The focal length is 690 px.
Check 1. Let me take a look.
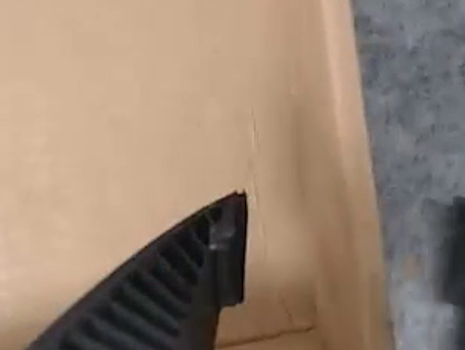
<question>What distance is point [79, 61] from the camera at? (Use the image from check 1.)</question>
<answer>Approx. 16.5 centimeters</answer>
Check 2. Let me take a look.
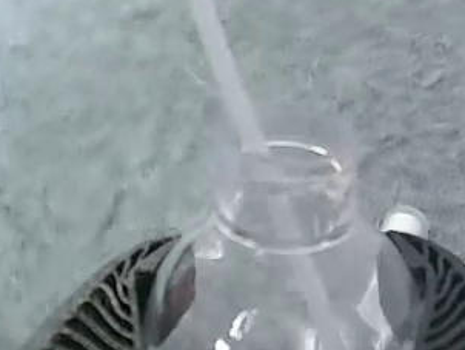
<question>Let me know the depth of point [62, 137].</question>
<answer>Approx. 34.3 centimeters</answer>
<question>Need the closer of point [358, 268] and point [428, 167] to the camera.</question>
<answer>Point [358, 268]</answer>
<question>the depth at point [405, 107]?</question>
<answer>Approx. 36.8 centimeters</answer>
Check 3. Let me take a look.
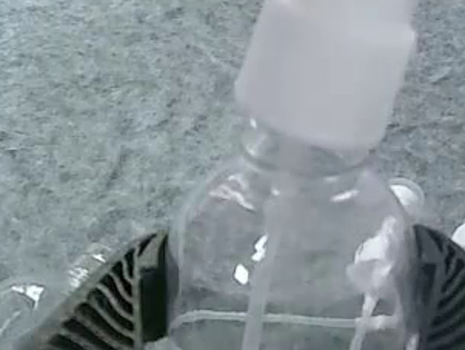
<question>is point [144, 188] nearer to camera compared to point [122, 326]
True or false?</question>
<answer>False</answer>
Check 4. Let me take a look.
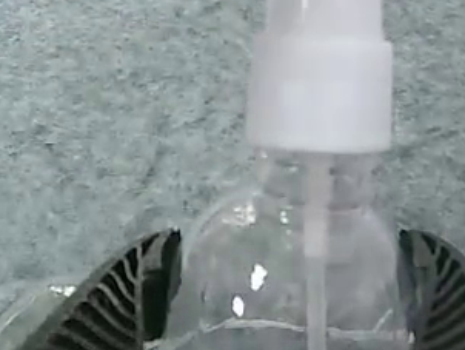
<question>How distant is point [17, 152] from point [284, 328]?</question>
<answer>Approx. 22.2 centimeters</answer>
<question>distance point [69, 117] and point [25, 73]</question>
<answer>Approx. 3.7 centimeters</answer>
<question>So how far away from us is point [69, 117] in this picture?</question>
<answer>Approx. 32.5 centimeters</answer>
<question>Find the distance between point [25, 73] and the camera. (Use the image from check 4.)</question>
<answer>Approx. 34.2 centimeters</answer>
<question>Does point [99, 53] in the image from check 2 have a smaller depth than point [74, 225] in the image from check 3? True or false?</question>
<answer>False</answer>
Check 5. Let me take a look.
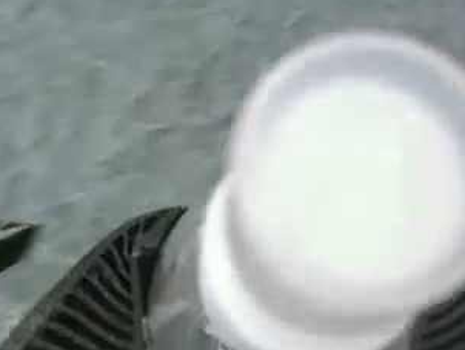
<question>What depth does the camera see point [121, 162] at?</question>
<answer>Approx. 40.0 centimeters</answer>
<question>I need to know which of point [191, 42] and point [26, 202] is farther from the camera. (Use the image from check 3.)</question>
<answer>Point [191, 42]</answer>
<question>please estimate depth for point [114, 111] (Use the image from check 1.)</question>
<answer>Approx. 16.7 centimeters</answer>
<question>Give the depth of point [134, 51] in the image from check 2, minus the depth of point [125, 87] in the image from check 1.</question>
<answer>20.5 centimeters</answer>
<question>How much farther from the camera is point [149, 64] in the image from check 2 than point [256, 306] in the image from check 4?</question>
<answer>24.4 centimeters</answer>
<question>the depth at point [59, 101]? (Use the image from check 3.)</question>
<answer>Approx. 33.6 centimeters</answer>
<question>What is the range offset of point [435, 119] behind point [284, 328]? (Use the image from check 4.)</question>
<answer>Approx. 22.0 centimeters</answer>
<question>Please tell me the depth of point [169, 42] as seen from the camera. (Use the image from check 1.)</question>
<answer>Approx. 16.4 centimeters</answer>
